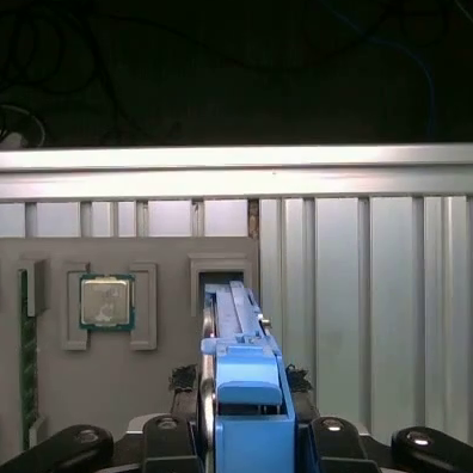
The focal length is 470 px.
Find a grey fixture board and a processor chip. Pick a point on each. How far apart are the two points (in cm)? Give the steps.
Grey fixture board: pixel (98, 378), depth ≈ 32.7 cm
Processor chip: pixel (105, 294), depth ≈ 31.4 cm
Offset in the image plane ≈ 6.1 cm
Depth offset = 32.7 − 31.4 = 1.3 cm
Total distance = √(offset in the image plane² + depth offset²) = √(6.1² + 1.3²) = 6.2 cm
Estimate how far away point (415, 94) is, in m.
1.148
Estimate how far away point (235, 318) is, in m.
0.182
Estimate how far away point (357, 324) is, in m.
0.338
